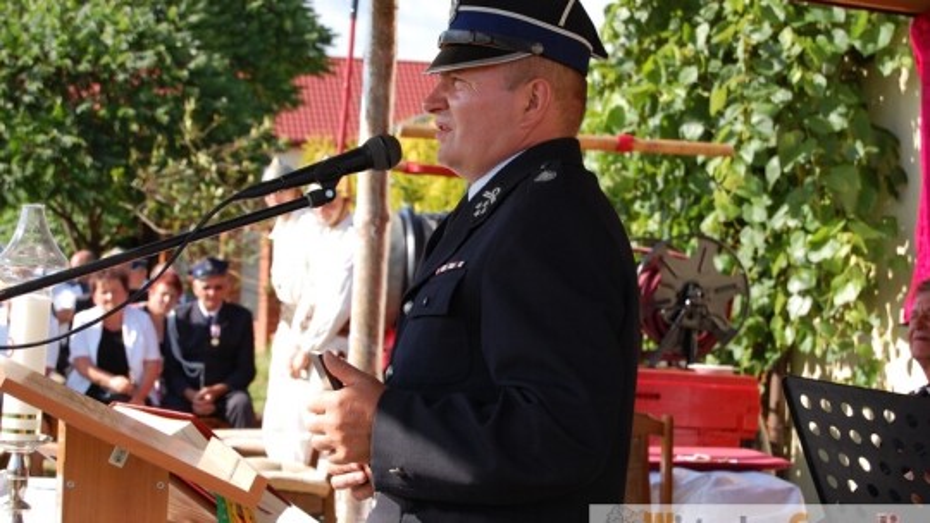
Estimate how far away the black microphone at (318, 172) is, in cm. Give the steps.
Edges: (236, 193), (402, 158)
True size across the line of sight ≈ 26.0 cm
Size in the image = sqrt((402 - 236)^2 + (193 - 158)^2) = 170 px
Focal length ≈ 1520 px
Distance = focal length * true size / size in the image = 1520 * 26.0 / 170 = 232.5 cm
